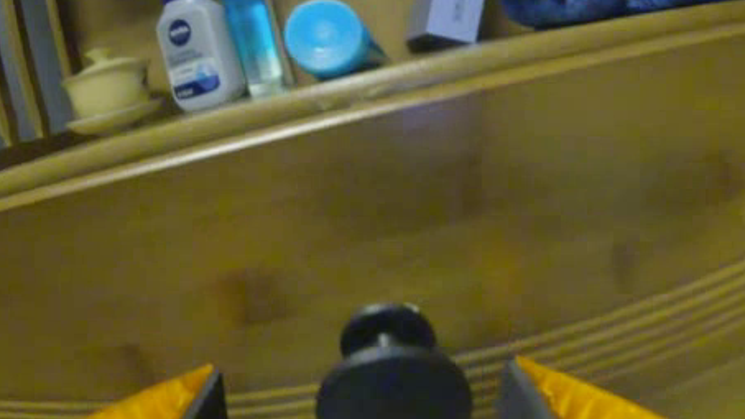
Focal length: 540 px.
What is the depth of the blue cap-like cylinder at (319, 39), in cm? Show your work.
Real span ≈ 3.2 cm
Edges: (288, 50), (363, 25)
Apparent span = √((363 - 288)² + (50 - 25)²) = 79 px
Distance = focal length · real span / apparent span = 540 · 3.2 / 79 = 21.9 cm
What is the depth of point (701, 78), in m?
0.143
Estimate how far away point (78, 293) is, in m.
0.156
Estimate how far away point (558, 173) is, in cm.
15.0
